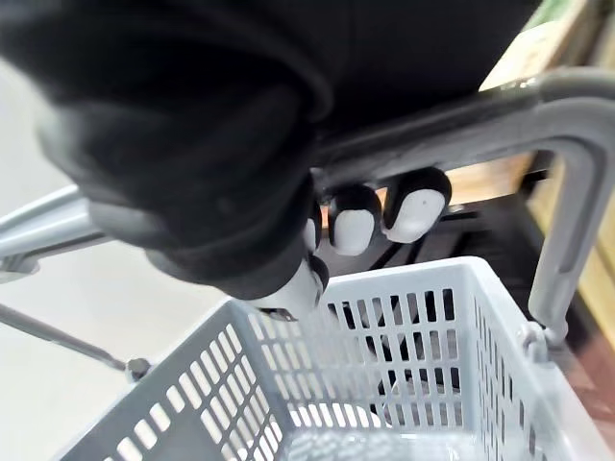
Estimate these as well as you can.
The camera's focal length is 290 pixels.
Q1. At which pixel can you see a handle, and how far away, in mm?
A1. <539, 114>, 60 millimeters

